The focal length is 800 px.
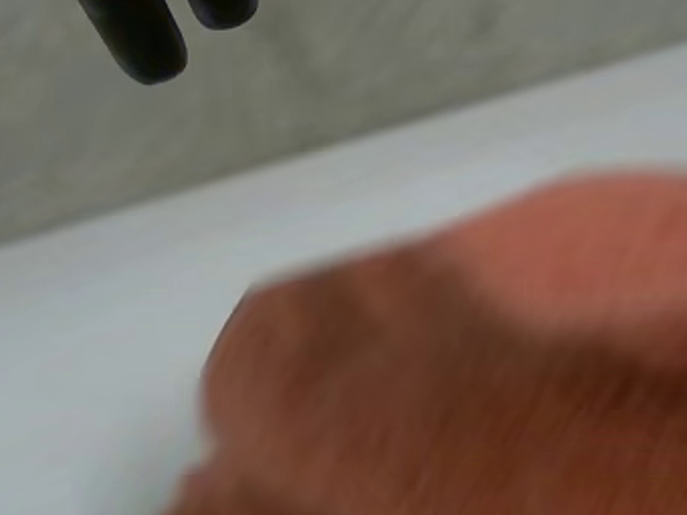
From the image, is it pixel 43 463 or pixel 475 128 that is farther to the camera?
pixel 475 128

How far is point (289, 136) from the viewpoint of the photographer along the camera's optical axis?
65.4 cm

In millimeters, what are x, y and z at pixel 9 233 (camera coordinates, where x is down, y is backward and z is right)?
(-17, -609, -237)

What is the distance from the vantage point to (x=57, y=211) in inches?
24.18

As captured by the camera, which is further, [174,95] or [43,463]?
[174,95]

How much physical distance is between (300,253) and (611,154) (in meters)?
0.236

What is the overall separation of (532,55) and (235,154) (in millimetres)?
280

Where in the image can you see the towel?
[681,471]

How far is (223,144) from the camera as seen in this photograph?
2.098 feet

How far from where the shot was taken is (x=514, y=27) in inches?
27.16

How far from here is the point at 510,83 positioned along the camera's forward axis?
0.702m

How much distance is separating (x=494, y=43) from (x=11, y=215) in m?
0.409

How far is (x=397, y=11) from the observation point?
2.146ft

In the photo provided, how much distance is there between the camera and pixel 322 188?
584mm

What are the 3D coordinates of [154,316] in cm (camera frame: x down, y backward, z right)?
(3.2, -45.4, -10.2)

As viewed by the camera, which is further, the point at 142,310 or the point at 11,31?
the point at 11,31

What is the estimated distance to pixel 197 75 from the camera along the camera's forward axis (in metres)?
0.619

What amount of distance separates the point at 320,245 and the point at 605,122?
10.33 inches
